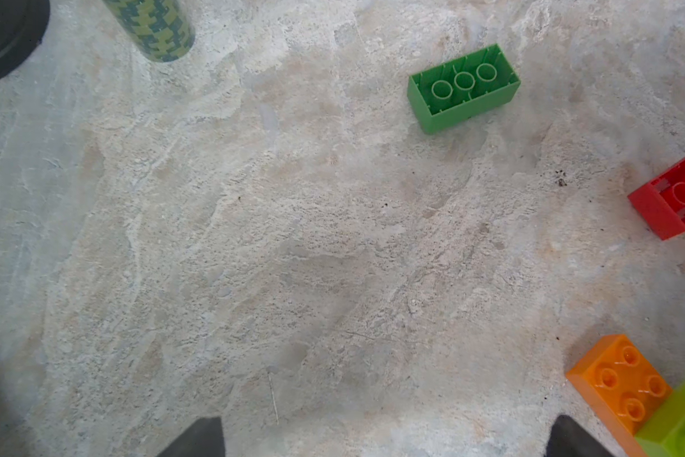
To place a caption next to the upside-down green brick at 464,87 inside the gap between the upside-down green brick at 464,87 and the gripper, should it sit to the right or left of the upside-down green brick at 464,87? left
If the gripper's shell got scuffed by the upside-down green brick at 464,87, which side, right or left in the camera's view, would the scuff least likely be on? left
